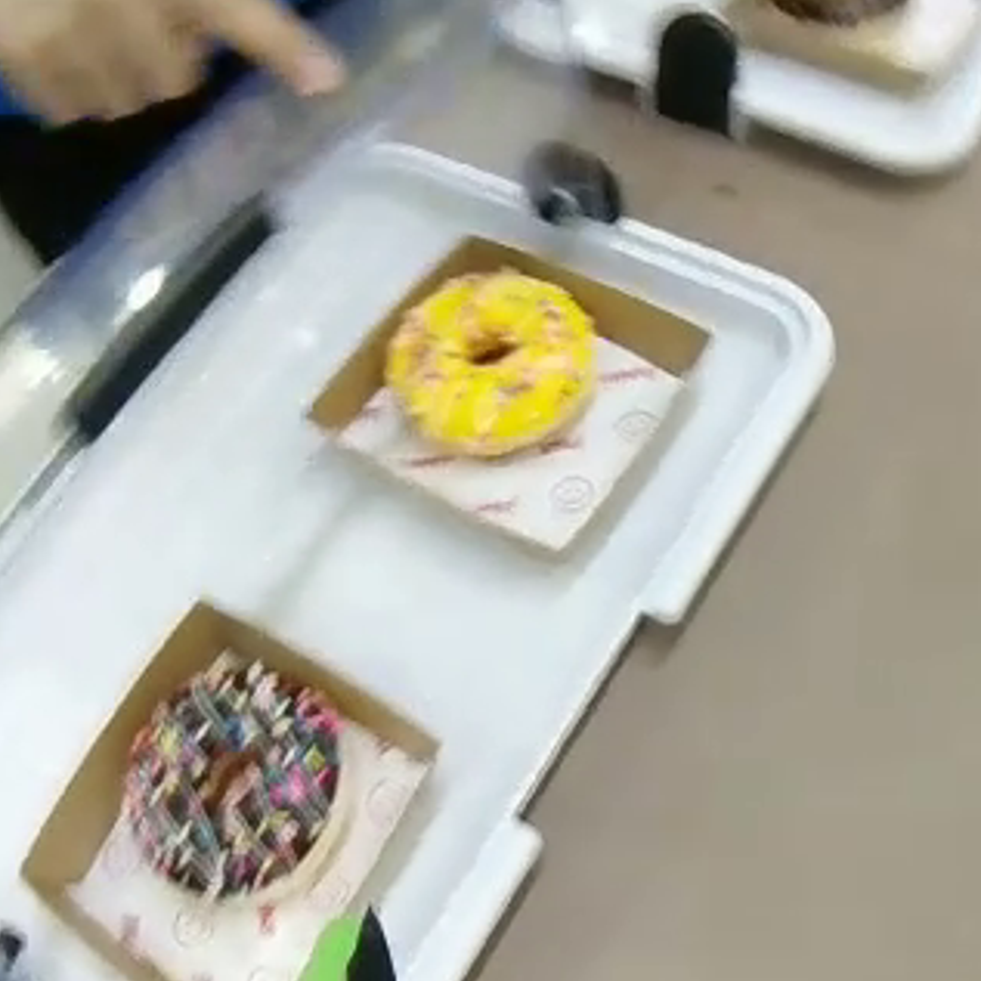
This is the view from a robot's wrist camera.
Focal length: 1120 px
Input: distance camera the cardboard box located at [546, 496]
(A) 12.7 inches
(B) 29.8 inches
(C) 8.3 inches
(D) 19.4 inches
Output: D
Input: Depth of the sprinkled donut located at [236, 762] from the viewer?
(A) 15.9 inches
(B) 2.9 inches
(C) 9.0 inches
(D) 5.1 inches
Output: A
Input: Tell me the width of the yellow donut located at [490, 366] in the real world.
(A) 3.6 inches
(B) 1.7 inches
Output: A
